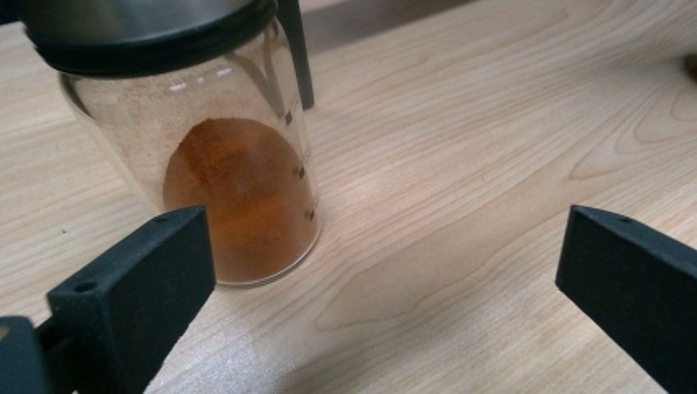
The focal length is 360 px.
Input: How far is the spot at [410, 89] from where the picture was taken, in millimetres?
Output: 193 millimetres.
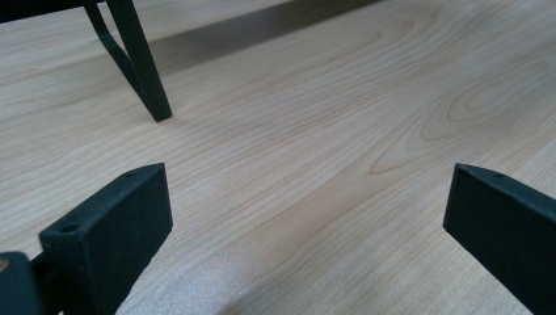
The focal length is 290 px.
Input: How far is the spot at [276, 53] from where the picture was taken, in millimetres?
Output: 240 millimetres.
